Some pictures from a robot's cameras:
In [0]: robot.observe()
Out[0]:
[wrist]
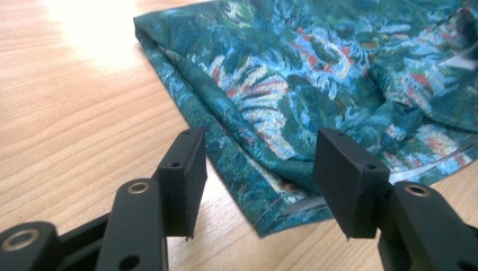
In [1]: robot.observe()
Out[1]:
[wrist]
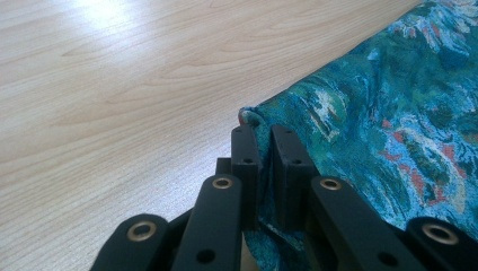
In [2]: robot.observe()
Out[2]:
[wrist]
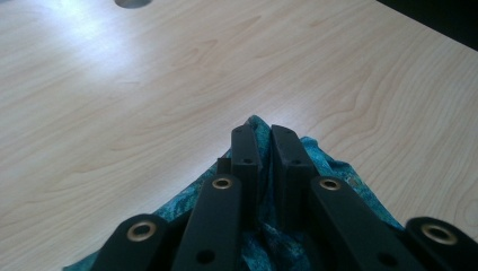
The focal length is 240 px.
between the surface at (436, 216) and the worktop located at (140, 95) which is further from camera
the worktop located at (140, 95)
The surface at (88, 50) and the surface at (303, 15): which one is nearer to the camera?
the surface at (88, 50)
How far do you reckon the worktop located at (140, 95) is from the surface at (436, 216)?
approx. 266 mm
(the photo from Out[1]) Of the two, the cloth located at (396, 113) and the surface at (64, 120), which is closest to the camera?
the surface at (64, 120)
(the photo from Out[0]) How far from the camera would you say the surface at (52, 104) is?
approx. 153 mm
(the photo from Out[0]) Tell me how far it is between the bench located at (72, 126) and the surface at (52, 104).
approx. 24 mm
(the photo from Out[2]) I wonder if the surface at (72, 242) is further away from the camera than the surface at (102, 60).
no
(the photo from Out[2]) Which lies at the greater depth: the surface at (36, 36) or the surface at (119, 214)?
the surface at (36, 36)
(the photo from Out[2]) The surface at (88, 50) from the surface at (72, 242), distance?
approx. 196 mm
